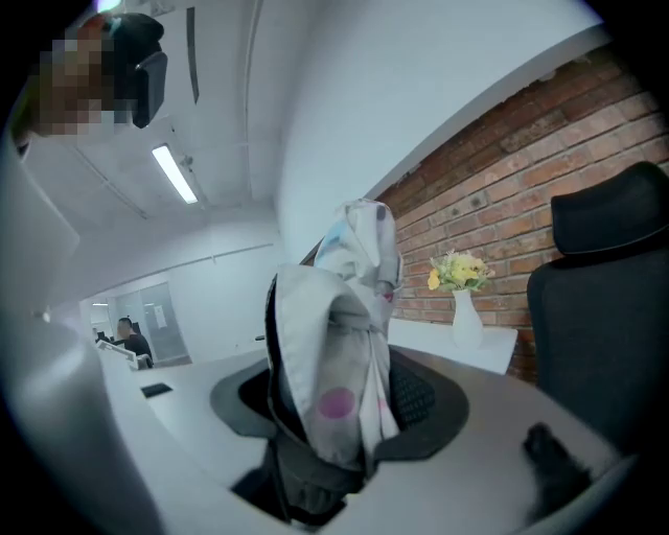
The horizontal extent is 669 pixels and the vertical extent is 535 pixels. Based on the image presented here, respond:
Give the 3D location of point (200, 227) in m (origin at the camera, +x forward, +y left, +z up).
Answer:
(2.602, 2.861, 0.841)

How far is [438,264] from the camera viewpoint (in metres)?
0.42

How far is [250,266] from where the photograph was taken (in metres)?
2.97

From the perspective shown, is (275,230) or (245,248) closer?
(245,248)

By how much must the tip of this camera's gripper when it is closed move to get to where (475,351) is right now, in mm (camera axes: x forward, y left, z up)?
(255, -431, -207)

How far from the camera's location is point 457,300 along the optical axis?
1.373ft

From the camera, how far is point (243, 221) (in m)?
3.02

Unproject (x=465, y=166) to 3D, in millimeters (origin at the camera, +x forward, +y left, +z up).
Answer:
(394, -434, 345)

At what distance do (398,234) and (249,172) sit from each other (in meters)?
2.78

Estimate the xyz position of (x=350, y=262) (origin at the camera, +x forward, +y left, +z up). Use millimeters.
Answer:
(106, -8, 3)

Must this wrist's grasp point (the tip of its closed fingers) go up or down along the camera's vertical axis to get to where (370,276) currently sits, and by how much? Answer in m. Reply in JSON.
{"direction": "up", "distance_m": 0.047}

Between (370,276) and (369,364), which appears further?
(370,276)

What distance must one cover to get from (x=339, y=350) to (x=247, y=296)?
335.4cm

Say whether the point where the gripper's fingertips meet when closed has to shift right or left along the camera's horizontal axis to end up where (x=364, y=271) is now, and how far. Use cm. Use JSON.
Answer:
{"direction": "right", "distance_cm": 2.4}

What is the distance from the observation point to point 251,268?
297.2cm

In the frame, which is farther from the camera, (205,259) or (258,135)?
(205,259)

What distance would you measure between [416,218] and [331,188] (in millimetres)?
573

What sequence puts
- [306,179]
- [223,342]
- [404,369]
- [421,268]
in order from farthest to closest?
1. [223,342]
2. [306,179]
3. [421,268]
4. [404,369]

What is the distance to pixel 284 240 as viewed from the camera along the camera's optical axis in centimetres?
290.8

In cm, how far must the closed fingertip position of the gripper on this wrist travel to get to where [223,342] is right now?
354.1

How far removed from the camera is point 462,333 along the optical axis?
398 millimetres

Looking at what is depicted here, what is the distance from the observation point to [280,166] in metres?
1.99

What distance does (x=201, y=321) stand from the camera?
2382 millimetres

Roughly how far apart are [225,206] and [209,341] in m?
2.81

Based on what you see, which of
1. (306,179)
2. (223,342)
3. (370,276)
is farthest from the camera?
(223,342)

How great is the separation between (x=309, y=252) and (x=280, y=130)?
1.75 m

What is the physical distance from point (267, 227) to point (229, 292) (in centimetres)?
156.5
